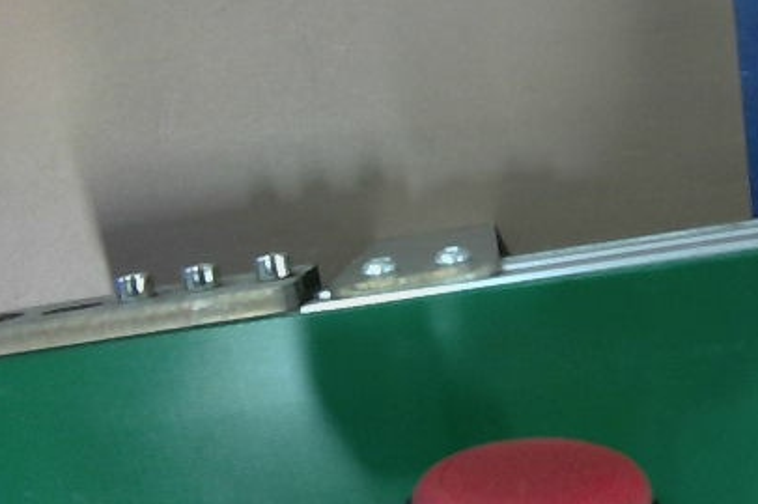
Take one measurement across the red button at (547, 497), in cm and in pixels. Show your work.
True size ≈ 3.9 cm
Opposite edges: (413, 497), (650, 497)
Size in pixels = 650 - 413 = 237 px
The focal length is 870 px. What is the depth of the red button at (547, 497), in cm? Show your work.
Depth = focal length × true size / size in pixels = 870 × 3.9 / 237 = 14.3 cm
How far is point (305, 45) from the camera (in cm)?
22.7
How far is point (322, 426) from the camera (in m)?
0.17
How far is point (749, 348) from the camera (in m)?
0.17
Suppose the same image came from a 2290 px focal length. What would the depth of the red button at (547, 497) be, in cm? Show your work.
Depth = focal length × true size / size in pixels = 2290 × 3.9 / 237 = 37.7 cm
